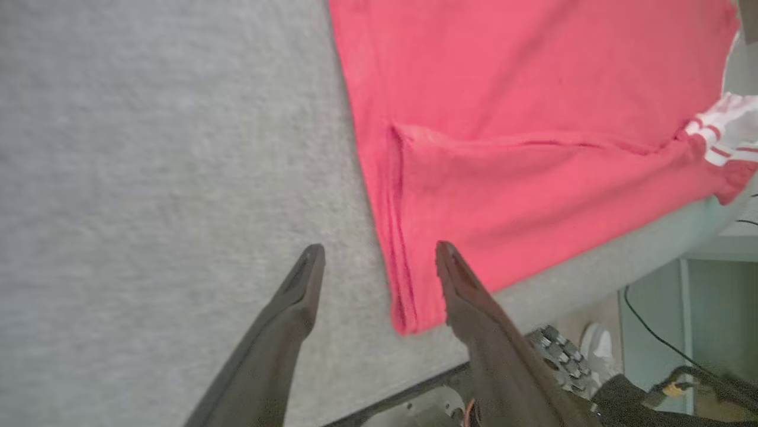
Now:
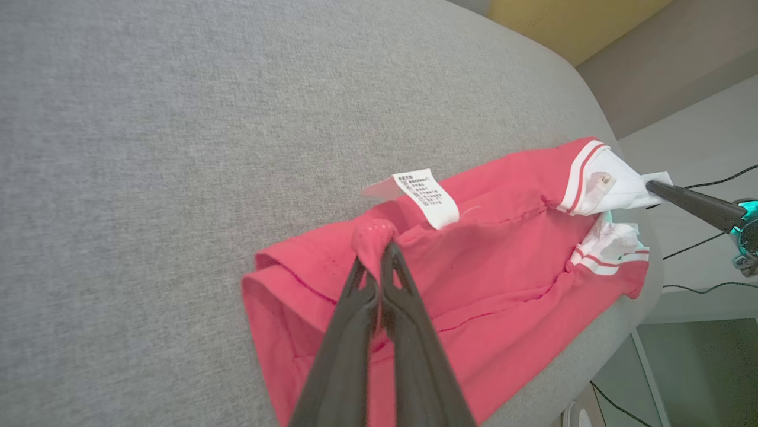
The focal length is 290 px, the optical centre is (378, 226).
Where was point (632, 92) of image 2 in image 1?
out of view
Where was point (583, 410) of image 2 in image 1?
[606, 332]
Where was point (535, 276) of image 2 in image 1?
[642, 112]
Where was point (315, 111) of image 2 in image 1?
out of view
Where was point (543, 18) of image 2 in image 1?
out of view
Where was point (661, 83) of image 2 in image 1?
out of view
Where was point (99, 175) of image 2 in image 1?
out of view
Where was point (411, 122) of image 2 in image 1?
out of view
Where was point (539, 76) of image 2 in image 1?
out of view
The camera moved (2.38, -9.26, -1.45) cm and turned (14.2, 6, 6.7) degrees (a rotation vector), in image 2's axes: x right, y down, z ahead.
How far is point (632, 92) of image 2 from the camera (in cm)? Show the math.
Same point in image 1: out of view, so can't triangulate
Depth by eye ~ 69.0 cm
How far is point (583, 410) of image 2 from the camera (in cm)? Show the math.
Same point in image 1: (606, 332)
Lens distortion: too large to triangulate
Depth by eye ~ 73.6 cm
